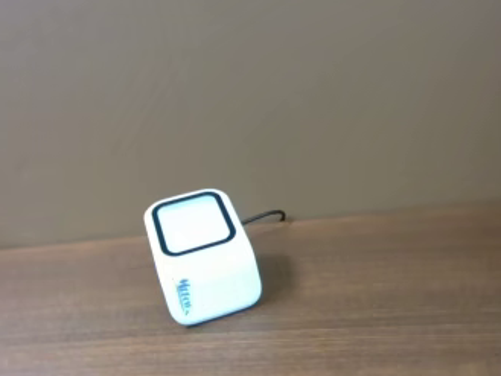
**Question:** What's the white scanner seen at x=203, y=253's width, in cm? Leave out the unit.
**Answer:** 8.8

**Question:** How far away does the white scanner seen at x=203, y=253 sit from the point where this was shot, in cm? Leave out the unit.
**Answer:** 45.6

